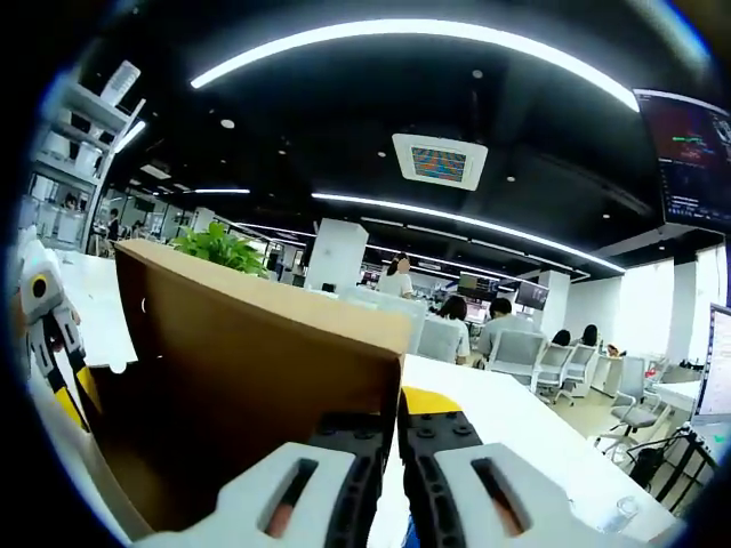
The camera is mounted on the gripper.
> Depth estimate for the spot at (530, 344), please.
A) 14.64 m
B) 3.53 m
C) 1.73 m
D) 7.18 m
C
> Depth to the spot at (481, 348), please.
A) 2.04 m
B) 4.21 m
A
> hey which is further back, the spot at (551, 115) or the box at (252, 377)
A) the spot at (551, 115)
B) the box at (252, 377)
A
